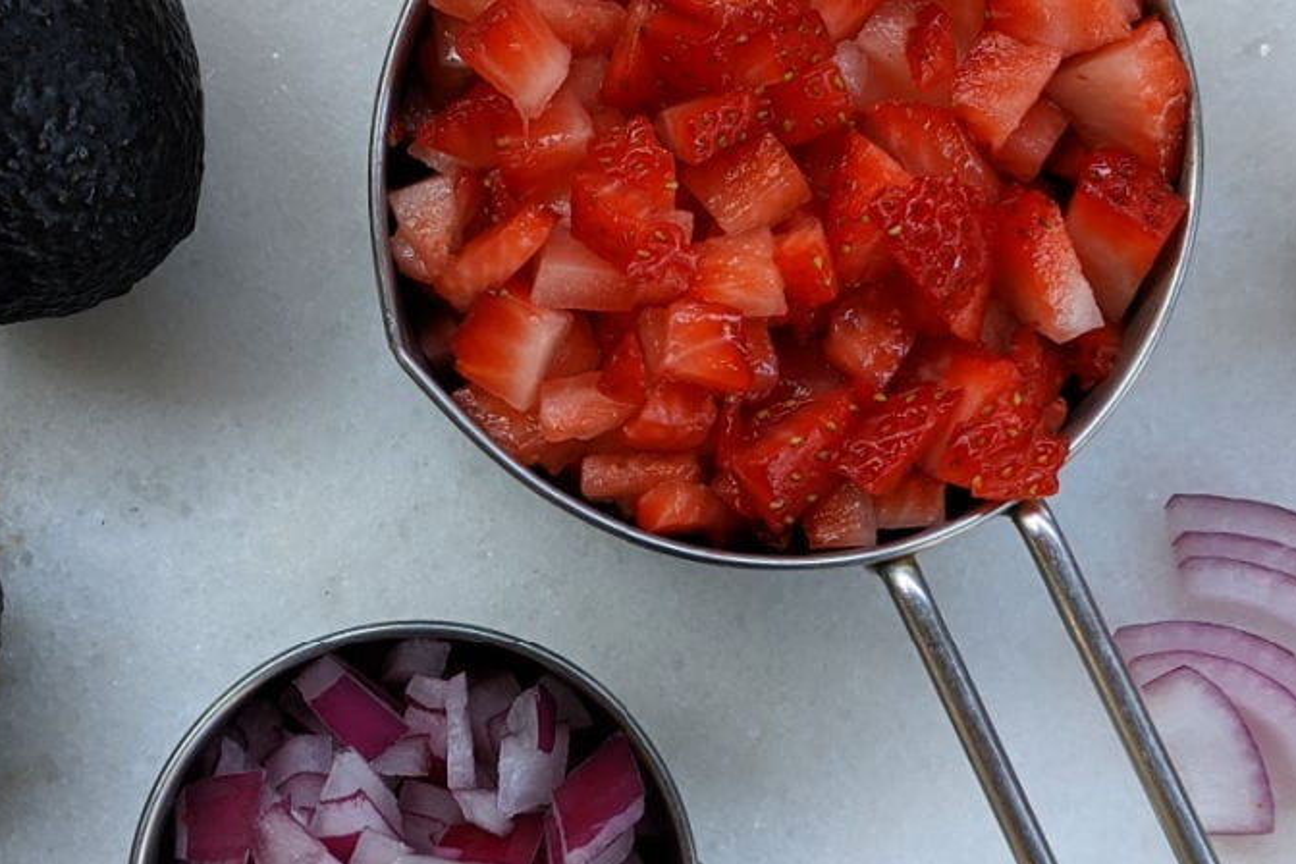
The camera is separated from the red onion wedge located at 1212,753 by 37 cm.
